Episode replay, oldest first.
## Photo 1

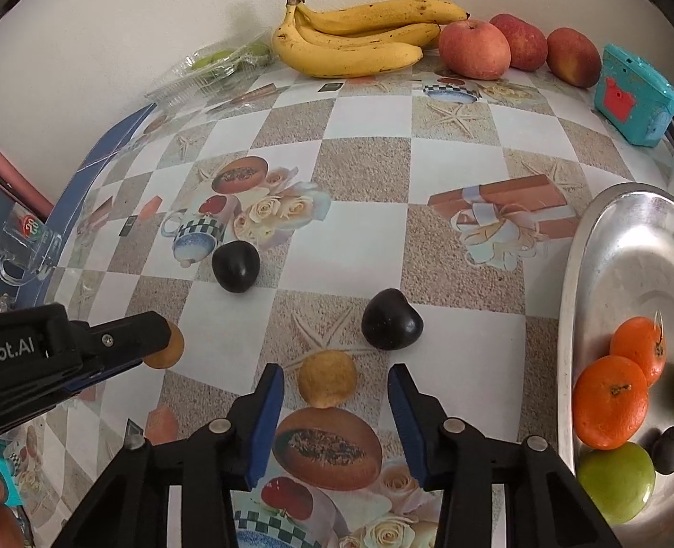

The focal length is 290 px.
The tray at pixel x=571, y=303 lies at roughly 88 millimeters from the camera.
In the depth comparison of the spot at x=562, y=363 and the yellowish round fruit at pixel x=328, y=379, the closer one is the spot at x=562, y=363.
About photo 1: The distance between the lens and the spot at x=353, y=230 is 164 millimeters.
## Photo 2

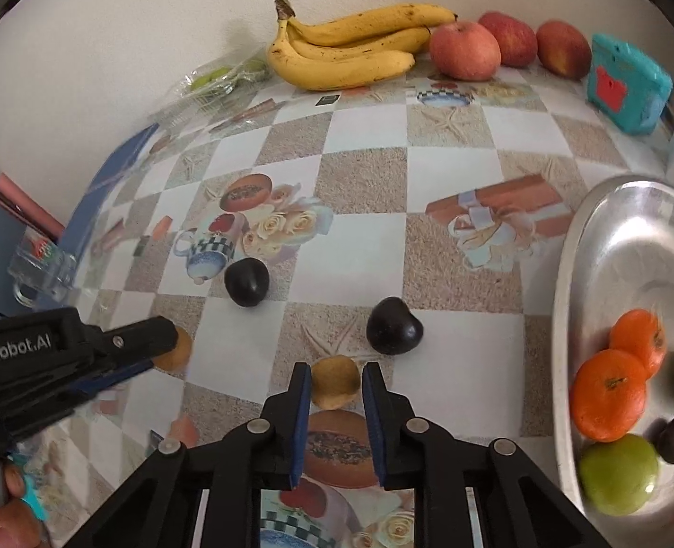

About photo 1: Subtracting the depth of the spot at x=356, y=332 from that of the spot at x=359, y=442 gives -24 millimeters.
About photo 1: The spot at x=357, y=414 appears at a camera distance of 120 millimeters.
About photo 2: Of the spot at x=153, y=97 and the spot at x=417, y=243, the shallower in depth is the spot at x=417, y=243.
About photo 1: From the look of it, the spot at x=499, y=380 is 111 millimeters from the camera.
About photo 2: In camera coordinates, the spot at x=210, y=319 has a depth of 182 millimeters.
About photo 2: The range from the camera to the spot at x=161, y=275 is 221 millimeters.
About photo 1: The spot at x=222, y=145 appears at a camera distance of 243 millimeters.
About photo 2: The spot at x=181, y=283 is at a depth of 207 millimeters.
